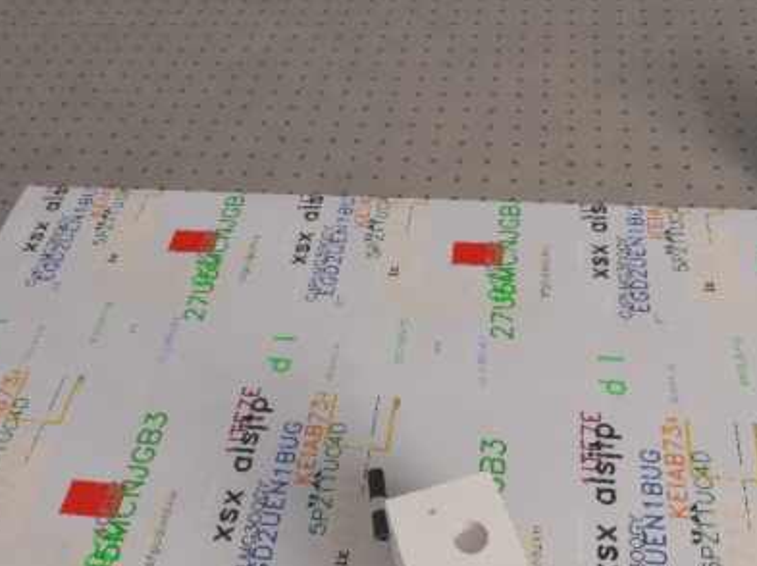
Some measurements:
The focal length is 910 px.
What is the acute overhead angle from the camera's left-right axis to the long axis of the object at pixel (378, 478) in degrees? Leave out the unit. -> 84
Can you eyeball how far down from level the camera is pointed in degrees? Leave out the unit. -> 48
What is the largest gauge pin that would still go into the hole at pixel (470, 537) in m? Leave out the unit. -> 0.02
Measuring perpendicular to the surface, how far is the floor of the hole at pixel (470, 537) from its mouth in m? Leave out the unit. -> 0.01
